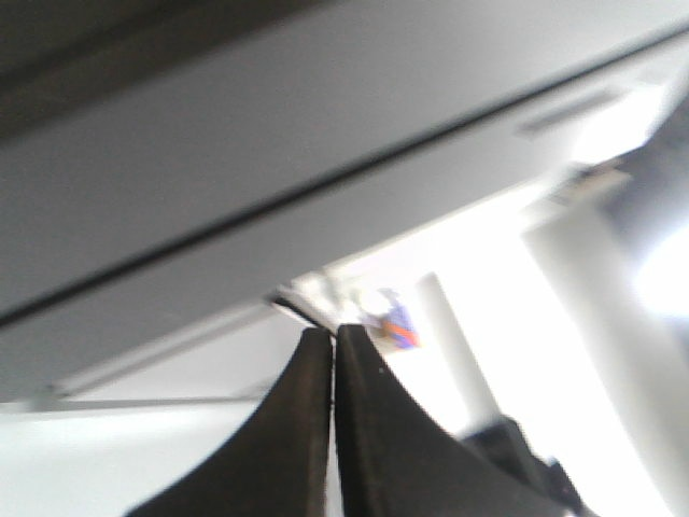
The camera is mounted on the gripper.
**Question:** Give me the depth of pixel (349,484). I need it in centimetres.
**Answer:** Approximately 7.4 centimetres.

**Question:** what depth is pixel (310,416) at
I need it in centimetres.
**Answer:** The camera is 8.0 centimetres from pixel (310,416).

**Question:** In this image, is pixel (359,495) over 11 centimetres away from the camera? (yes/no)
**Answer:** No.

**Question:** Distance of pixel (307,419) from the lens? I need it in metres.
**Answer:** Somewhere near 0.079 metres.

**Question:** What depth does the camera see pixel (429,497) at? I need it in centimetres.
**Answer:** I'd say 5.9 centimetres.

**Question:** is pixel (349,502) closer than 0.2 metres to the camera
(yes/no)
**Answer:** Yes.

